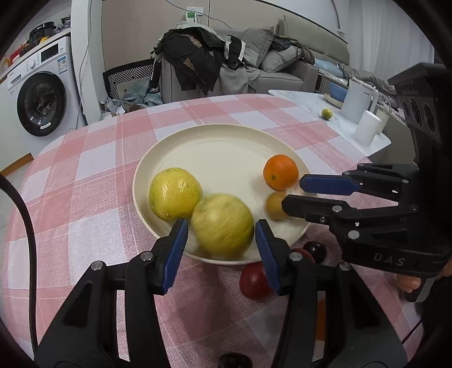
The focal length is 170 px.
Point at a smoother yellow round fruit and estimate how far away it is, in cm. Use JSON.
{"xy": [174, 193], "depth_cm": 13.3}
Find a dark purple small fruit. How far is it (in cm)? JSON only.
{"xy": [315, 250], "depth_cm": 12.4}
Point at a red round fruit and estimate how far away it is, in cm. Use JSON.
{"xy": [253, 280], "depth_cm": 10.4}
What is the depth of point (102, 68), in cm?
98.9
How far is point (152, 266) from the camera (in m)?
0.071
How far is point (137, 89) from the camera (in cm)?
132.0
